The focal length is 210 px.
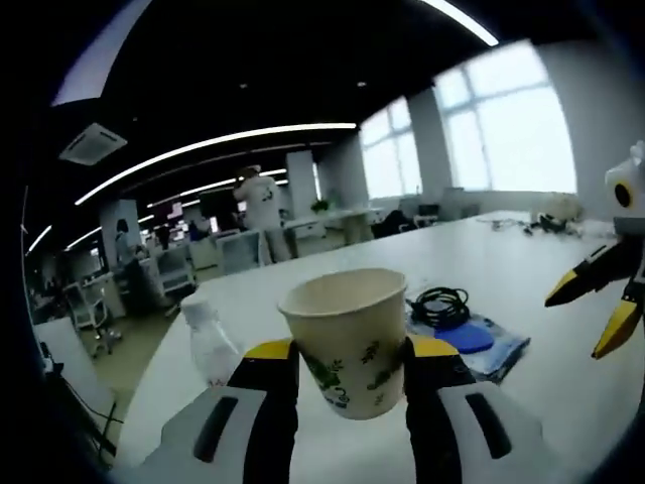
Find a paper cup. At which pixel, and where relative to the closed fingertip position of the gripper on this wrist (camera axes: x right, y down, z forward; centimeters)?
[349, 338], offset (0.4, -1.4, -4.2)

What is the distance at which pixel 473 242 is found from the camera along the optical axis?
789 millimetres

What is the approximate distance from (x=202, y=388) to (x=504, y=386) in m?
0.430

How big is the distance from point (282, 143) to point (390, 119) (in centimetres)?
277.2

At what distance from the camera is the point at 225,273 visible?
4.344 feet

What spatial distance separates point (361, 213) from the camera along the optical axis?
3206mm

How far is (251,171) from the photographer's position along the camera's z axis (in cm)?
230.2

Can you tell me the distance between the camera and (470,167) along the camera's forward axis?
2252mm

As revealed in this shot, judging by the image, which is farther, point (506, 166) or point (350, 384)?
point (506, 166)

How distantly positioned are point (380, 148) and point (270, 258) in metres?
2.890

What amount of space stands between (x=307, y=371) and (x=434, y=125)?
3228 mm

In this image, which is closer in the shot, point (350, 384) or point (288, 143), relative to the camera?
point (350, 384)

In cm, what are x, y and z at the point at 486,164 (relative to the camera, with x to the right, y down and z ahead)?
(169.8, -100.4, 202.3)

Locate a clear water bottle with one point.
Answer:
(209, 344)

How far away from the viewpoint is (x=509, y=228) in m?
0.906

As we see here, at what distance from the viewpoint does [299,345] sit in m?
0.095

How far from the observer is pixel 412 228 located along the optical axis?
2.502 metres

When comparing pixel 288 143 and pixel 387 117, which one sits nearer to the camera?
pixel 387 117

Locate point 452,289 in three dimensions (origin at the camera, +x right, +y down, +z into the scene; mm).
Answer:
(207, 81, 374)
